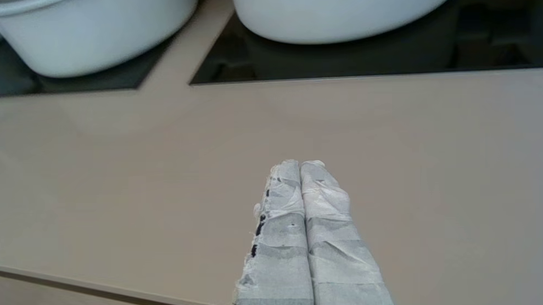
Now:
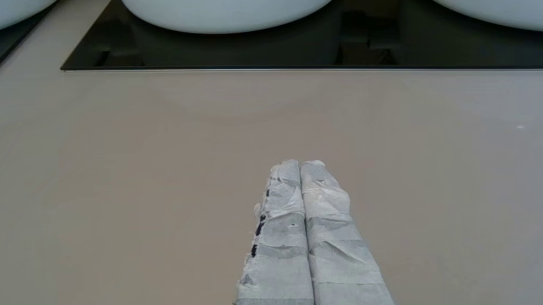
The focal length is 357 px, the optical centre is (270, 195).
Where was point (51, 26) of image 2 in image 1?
[179, 46]
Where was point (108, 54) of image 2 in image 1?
[224, 66]
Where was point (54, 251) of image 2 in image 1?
[183, 245]
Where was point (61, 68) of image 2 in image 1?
[189, 83]
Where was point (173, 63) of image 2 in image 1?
[283, 74]
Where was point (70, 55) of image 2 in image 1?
[197, 71]
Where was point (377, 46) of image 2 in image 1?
[500, 43]
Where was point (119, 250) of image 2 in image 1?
[235, 248]
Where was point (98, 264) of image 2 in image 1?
[218, 258]
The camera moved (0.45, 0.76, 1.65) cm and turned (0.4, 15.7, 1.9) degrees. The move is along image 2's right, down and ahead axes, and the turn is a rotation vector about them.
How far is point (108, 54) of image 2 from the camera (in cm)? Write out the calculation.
Same point in image 1: (224, 66)
Lens distortion: small
Corrected for the turn = (224, 66) rotated by (-0.4, -15.7, -1.9) degrees = (114, 62)
Parallax in y = 62 - 54 = 8 px, too small to triangulate
Depth ≈ 42.7 cm
